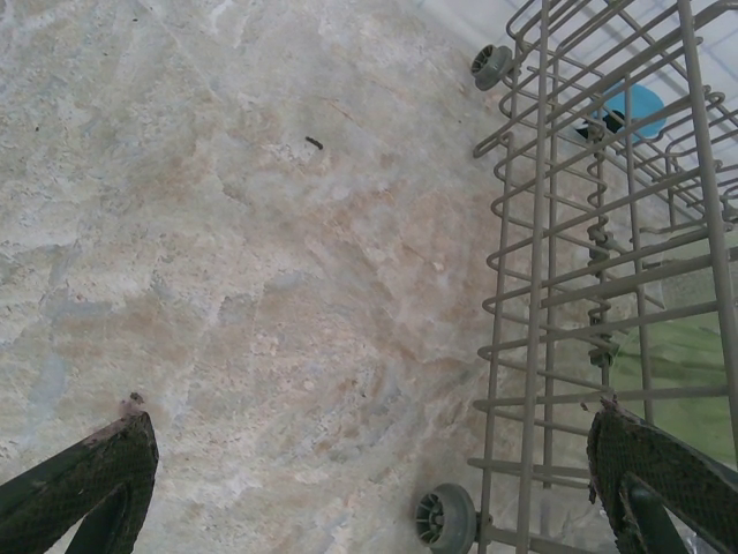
Estimate how much forward motion is left before the fingertips draw level with the small grey wheel at 444,513. Measure in inches. Just the number.
Answer:
2.9
Where is the small grey wheel at 444,513 vertically relative to where my hand is pointing, in the wrist camera image, in inches?
Answer:
down 5.1
left or right of the jaws: the small grey wheel at 444,513
Answer:
right
